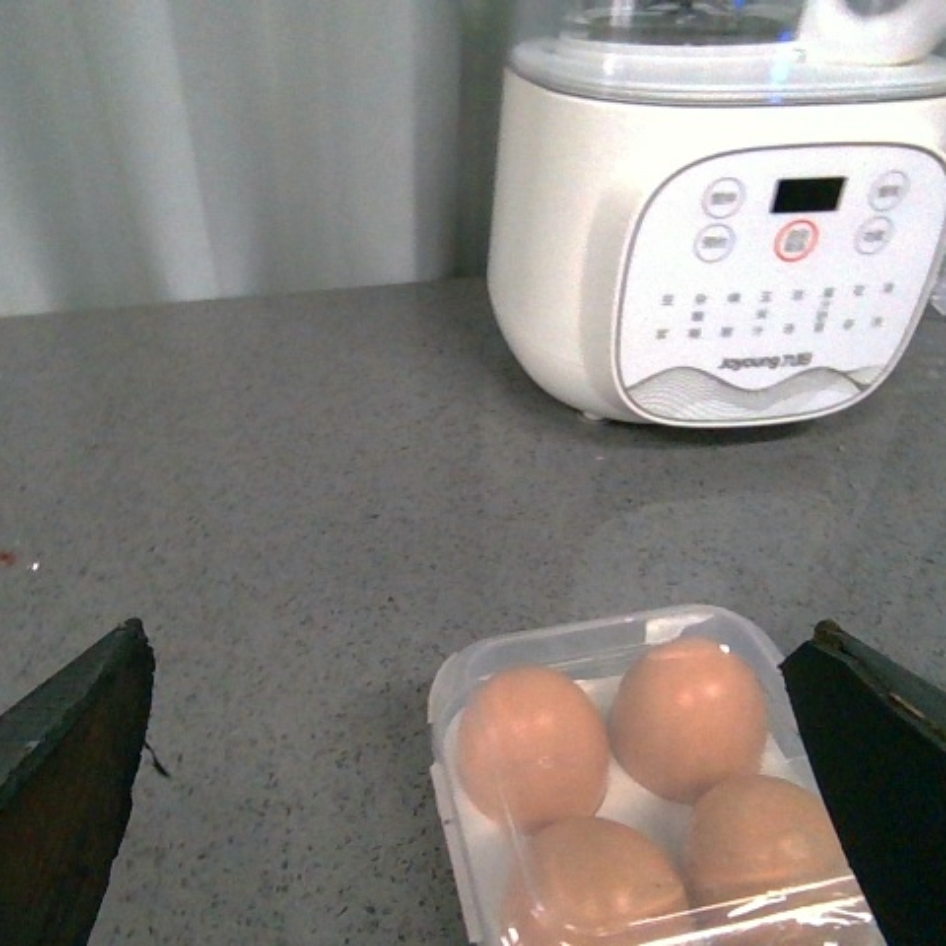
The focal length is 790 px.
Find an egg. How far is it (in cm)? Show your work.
Pixel: (688, 708)
Edge pixels: (615, 754), (757, 682)
Apparent size = √((757 - 615)² + (754 - 682)²) = 159 px
True size ≈ 4.2 cm
Distance = focal length · true size / apparent size = 790 · 4.2 / 159 = 20.9 cm
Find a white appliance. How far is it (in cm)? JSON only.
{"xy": [720, 231], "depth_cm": 34.1}
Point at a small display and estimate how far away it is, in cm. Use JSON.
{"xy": [803, 196], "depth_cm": 33.4}
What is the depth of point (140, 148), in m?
0.53
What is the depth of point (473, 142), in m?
0.55
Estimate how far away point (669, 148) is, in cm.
33.0
